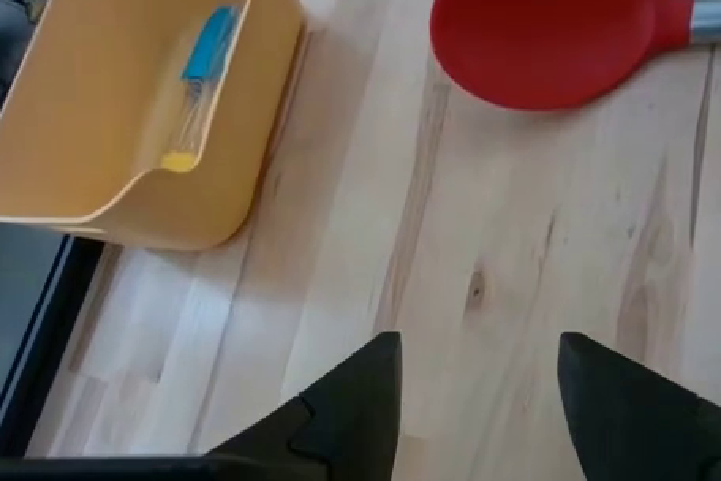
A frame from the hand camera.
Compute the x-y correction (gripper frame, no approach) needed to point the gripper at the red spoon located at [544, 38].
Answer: right: 3.7cm and up: 7.2cm
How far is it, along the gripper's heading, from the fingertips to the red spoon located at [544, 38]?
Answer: 14.7cm
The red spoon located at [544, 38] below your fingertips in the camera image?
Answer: no
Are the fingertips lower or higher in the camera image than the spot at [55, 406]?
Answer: higher
